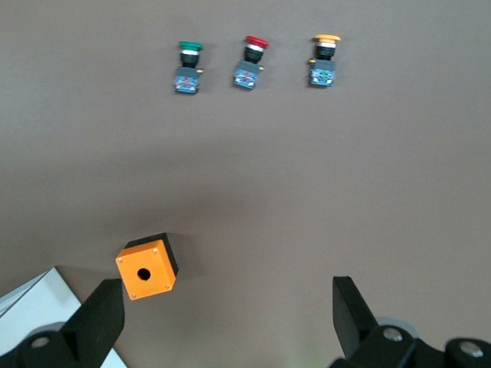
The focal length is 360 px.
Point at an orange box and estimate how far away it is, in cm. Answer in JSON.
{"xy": [148, 267], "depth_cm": 57.3}
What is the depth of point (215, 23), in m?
0.562
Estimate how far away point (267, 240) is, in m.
0.629
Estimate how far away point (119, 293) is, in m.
0.154
